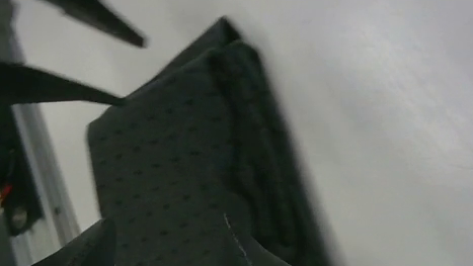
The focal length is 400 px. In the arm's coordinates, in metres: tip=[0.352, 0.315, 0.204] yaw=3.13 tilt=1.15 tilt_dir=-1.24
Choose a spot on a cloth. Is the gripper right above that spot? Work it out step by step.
Cloth: at (194, 153)
Where the gripper would land: (313, 229)
Error right in the image ≈ -0.085 m
Error up in the image ≈ 0.062 m
Image right, in the arm's axes = (cos(yaw), sin(yaw)) = (cos(3.13), sin(3.13)) = (-1.000, 0.012)
Image up, in the arm's axes = (-sin(yaw), cos(yaw)) = (-0.012, -1.000)
Move = error right × image right + error up × image up = -0.085 × (-1.000, 0.012) + 0.062 × (-0.012, -1.000) = (0.084, -0.063) m
Target = tip + move = (0.352, 0.315) + (0.084, -0.063) = (0.436, 0.252) m
Distance to move = √(0.084² + (-0.063)²) = 0.105 m
Lined up (within 0.02 m)? 0.105 ≥ 0.02, so no
